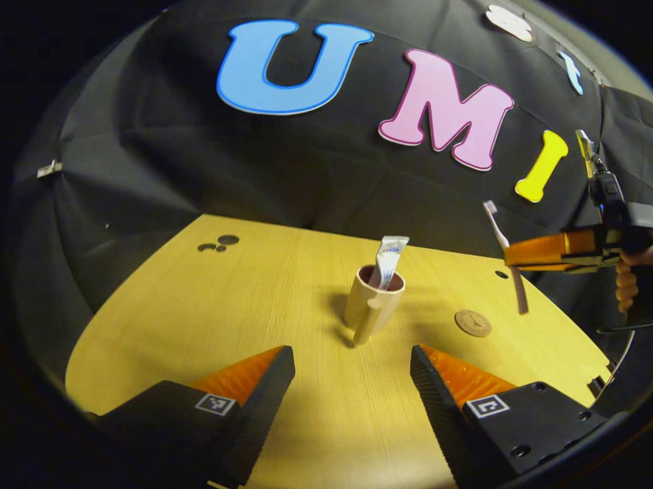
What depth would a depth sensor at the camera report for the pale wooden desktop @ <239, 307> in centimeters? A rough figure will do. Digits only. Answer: 35
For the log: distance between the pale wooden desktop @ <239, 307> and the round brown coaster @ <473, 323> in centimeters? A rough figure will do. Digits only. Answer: 44
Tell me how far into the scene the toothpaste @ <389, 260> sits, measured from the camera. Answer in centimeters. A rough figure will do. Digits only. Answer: 34
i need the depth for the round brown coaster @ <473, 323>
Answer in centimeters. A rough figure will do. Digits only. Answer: 39
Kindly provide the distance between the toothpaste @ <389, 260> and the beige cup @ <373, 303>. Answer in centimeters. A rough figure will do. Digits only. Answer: 9
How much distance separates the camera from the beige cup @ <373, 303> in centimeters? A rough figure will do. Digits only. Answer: 28
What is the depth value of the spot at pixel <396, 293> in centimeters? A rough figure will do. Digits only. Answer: 31
